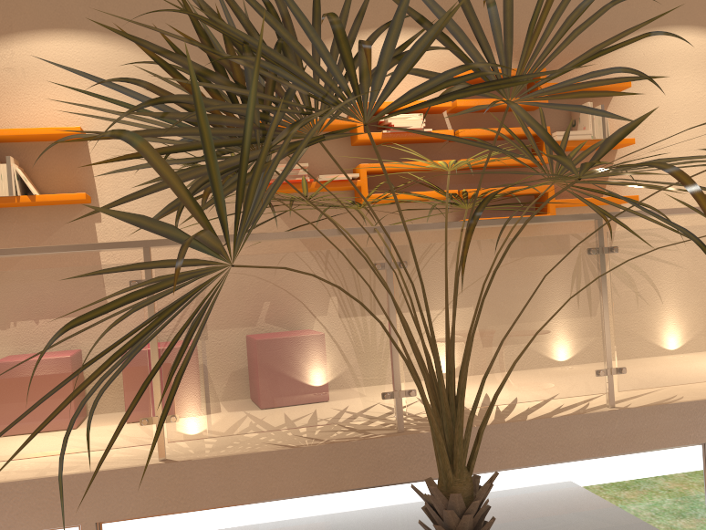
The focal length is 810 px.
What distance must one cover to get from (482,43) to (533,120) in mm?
831

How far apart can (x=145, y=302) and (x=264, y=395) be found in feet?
5.81

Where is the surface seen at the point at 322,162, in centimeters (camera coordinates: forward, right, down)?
(487, -18, -61)

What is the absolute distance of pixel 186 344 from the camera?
1.93m

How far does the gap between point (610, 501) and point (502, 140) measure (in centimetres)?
236

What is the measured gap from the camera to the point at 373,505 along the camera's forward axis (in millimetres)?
3448

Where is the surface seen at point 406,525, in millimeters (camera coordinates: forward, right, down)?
(3473, 231, 1126)

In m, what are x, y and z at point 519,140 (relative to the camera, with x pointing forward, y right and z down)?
(3.46, 0.72, -0.53)

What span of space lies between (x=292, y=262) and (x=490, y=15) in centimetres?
151

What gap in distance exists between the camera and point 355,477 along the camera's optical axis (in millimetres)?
3396

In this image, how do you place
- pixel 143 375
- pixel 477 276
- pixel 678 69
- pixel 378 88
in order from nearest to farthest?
pixel 378 88, pixel 143 375, pixel 477 276, pixel 678 69

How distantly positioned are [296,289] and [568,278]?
1229mm

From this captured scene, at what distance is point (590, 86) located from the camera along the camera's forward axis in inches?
101

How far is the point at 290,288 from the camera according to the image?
3391 mm

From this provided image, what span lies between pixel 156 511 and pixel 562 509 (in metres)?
1.77

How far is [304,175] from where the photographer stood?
15.1 feet

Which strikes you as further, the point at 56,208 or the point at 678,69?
the point at 678,69

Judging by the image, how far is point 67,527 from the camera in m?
3.23

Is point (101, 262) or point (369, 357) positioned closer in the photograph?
point (369, 357)

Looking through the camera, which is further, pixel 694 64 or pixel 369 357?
pixel 694 64

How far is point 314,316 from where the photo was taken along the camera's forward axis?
11.2 ft

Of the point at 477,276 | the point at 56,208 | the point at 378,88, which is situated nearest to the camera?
the point at 378,88

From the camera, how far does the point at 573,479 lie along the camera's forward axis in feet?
11.9
